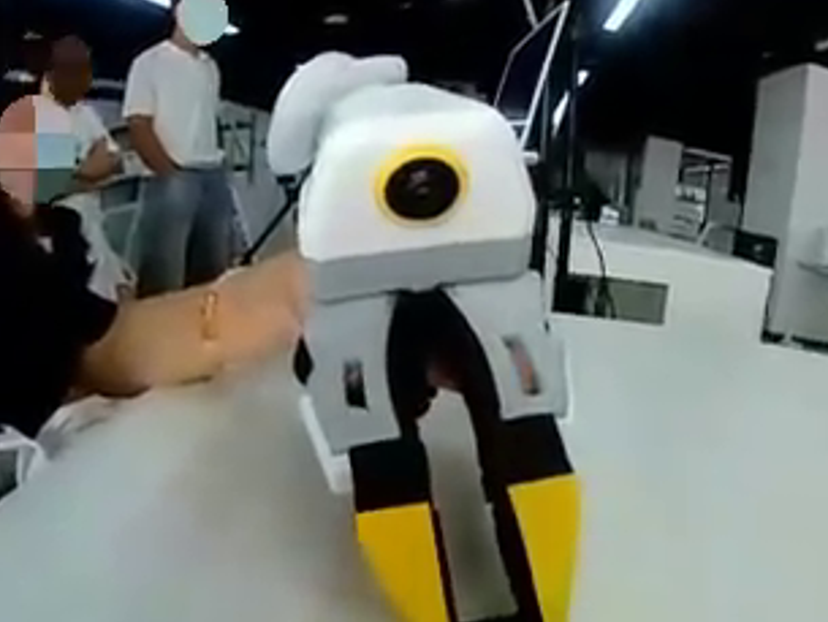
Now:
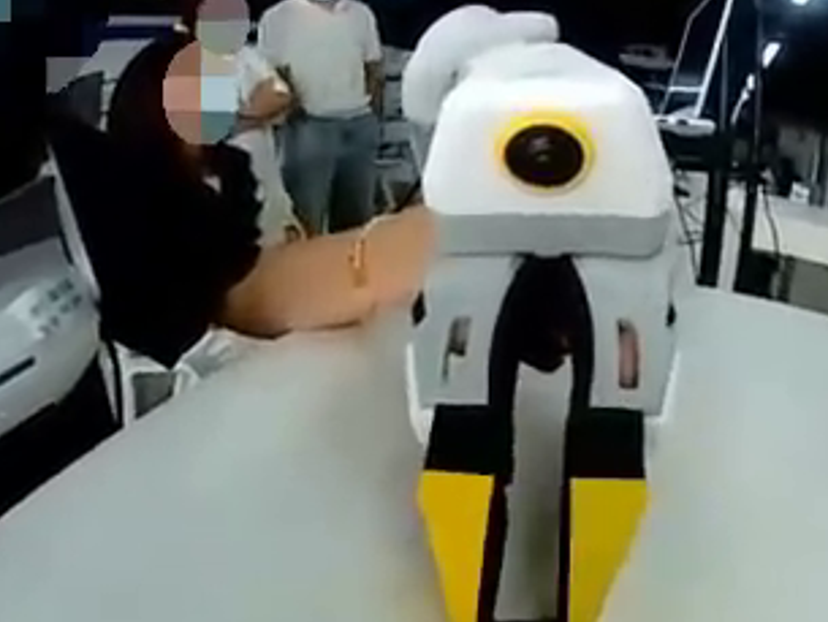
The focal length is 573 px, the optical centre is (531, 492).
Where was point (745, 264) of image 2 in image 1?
[560, 290]
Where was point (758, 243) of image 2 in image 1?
[575, 267]
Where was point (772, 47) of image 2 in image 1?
[582, 76]
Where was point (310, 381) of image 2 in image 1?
[189, 432]
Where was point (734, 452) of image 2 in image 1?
[610, 451]
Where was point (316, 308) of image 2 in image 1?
[172, 364]
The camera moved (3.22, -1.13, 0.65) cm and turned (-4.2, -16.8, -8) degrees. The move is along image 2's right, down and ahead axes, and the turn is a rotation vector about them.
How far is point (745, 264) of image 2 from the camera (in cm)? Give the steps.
Same point in image 1: (560, 290)
Lens distortion: too large to triangulate
Depth by eye ≈ 148.2 cm
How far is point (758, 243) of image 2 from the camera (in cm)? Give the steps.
Same point in image 1: (575, 267)
Lens distortion: too large to triangulate
Depth by eye ≈ 167.1 cm
